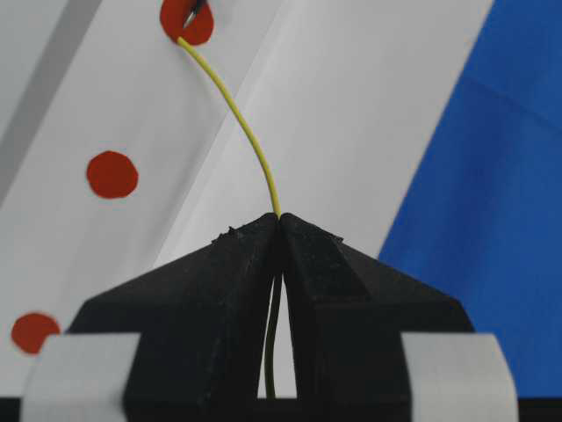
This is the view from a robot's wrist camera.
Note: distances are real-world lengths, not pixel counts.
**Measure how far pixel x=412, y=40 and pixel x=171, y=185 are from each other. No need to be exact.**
My estimate is 117 millimetres.

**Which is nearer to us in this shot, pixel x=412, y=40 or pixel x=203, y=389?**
Pixel x=203, y=389 is in front.

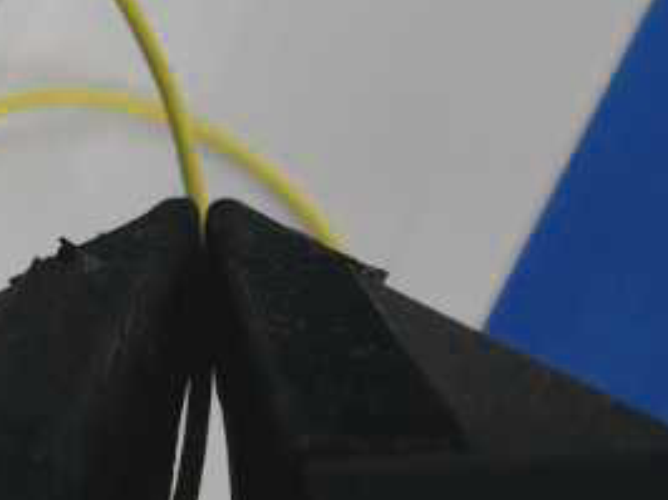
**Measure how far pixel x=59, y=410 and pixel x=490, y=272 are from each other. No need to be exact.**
My estimate is 168 millimetres.

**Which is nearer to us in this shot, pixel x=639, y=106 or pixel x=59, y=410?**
Pixel x=59, y=410 is in front.

